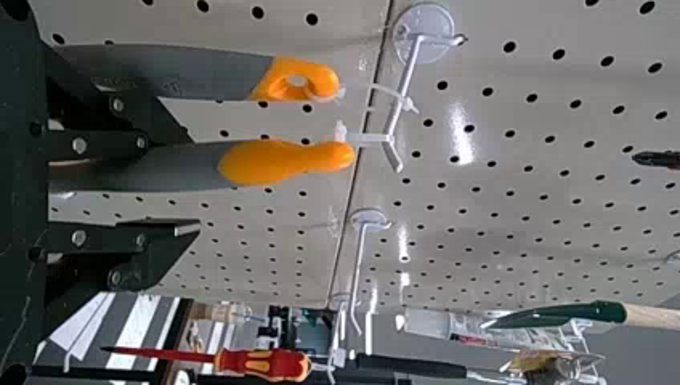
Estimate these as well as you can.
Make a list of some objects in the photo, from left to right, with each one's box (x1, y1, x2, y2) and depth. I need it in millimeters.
orange and gray handle tool: [101, 346, 311, 382]; 382 mm
white metal pegboard hook: [350, 209, 393, 335]; 318 mm
white metal pegboard hook: [382, 3, 468, 173]; 190 mm

